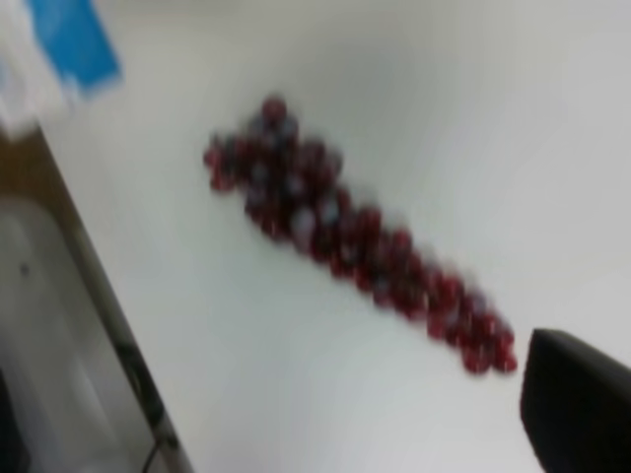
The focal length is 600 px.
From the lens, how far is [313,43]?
19.02 inches

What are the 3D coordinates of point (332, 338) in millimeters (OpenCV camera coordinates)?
(8, 66, 442)

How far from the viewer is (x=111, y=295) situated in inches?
18.17

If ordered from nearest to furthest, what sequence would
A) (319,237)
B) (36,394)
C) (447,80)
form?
(319,237), (447,80), (36,394)

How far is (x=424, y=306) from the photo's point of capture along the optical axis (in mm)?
426

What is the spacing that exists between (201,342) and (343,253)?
4.91 inches

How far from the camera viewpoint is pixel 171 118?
469mm

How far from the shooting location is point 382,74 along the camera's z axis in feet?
1.562

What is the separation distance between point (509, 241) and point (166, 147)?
26.9cm

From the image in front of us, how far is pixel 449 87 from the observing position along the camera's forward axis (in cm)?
47.2

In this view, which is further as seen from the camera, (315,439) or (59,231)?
(59,231)

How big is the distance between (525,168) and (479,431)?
0.644 ft

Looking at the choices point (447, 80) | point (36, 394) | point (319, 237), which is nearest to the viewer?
point (319, 237)

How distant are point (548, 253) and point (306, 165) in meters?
0.189

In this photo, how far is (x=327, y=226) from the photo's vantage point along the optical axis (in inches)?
16.42

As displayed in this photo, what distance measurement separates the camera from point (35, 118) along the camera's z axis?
472 mm

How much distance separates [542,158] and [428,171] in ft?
0.282

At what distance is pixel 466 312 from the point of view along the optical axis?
1.374 feet

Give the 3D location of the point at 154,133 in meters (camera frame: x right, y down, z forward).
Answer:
(-0.129, -0.089, 0.468)

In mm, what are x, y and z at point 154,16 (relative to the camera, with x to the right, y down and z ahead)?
(-133, -185, 486)

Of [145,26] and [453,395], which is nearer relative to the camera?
[453,395]

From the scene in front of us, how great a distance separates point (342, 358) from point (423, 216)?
122 millimetres
